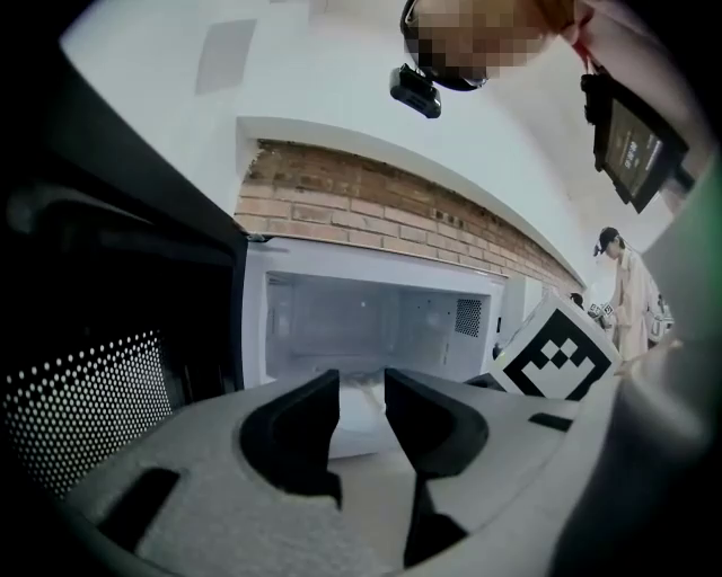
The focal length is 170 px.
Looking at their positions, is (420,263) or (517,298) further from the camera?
(517,298)

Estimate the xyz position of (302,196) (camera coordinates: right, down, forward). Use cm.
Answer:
(-18.0, -28.3, 48.2)

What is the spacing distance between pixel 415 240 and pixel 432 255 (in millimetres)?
92

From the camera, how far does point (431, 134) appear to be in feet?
1.48

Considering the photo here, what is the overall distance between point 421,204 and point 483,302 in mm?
529

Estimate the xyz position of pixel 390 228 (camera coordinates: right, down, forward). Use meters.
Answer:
(0.106, -0.204, 0.570)

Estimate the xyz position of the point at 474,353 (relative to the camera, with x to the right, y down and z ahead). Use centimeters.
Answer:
(17.2, 10.1, 22.0)

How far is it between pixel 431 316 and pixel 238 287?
32.0 cm

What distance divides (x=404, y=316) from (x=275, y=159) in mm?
633

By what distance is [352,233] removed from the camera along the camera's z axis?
0.53 metres

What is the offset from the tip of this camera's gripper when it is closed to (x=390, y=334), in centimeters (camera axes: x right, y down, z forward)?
(7.6, 7.8, 34.5)

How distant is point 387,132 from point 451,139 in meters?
0.29

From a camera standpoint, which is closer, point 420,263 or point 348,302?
point 420,263

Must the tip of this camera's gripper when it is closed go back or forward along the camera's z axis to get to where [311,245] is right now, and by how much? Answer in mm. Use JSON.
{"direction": "forward", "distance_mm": 33}

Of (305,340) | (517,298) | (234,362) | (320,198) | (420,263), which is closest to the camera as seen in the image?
(234,362)

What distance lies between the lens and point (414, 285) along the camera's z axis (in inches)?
6.74

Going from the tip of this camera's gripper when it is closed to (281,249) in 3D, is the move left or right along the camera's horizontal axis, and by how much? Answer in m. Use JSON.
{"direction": "left", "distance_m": 0.075}

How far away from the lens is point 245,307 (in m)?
0.12

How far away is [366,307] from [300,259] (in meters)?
0.32

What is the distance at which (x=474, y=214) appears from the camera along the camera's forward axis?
2.323ft

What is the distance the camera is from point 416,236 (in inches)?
23.67

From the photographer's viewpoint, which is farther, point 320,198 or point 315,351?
point 320,198

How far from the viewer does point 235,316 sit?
0.11 m

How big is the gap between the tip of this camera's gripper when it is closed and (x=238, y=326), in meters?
0.10

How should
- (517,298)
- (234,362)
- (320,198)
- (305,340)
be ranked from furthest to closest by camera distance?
1. (320,198)
2. (305,340)
3. (517,298)
4. (234,362)

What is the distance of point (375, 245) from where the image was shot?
1.810 ft

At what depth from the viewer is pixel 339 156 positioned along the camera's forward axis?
0.51 meters
